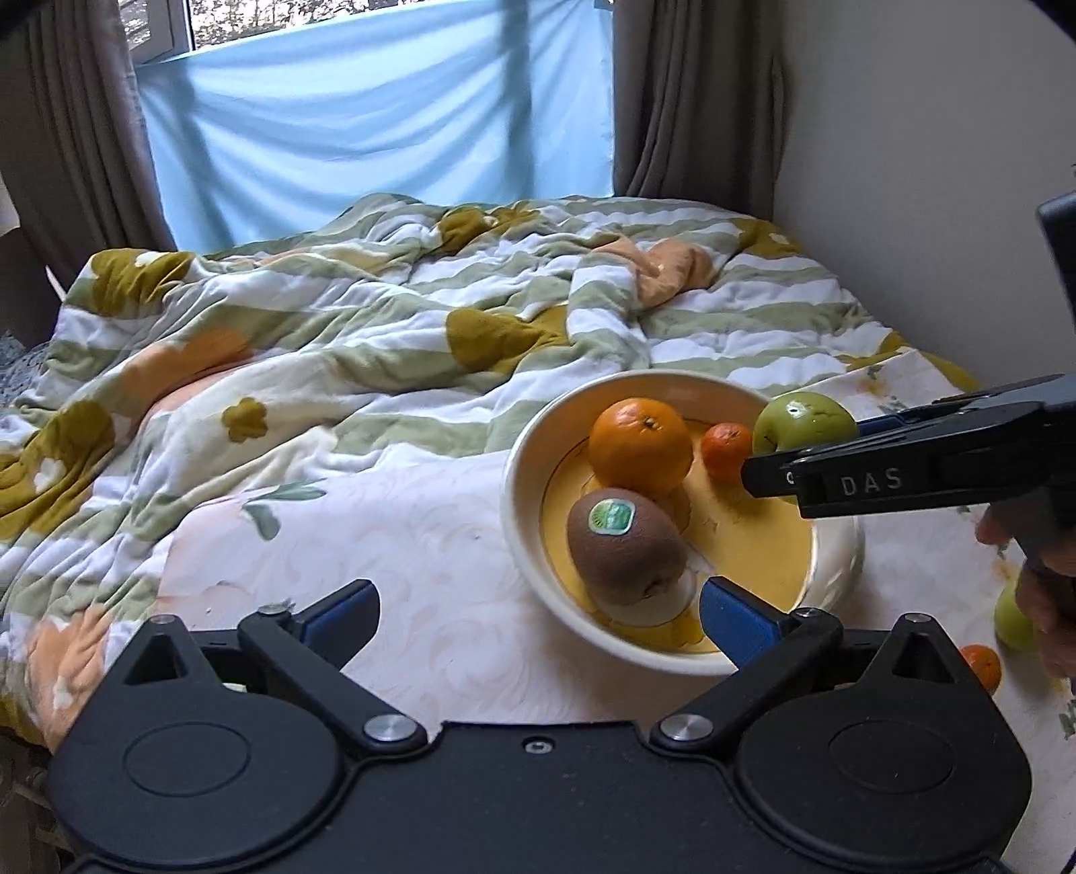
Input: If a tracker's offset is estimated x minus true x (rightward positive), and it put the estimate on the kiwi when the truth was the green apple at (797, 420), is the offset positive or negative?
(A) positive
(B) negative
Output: (B) negative
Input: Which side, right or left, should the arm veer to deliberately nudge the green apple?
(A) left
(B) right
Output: (B) right
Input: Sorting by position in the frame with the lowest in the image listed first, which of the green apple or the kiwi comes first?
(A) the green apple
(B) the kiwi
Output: (B) the kiwi
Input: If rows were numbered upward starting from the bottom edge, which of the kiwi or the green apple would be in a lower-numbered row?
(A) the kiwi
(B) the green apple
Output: (A) the kiwi
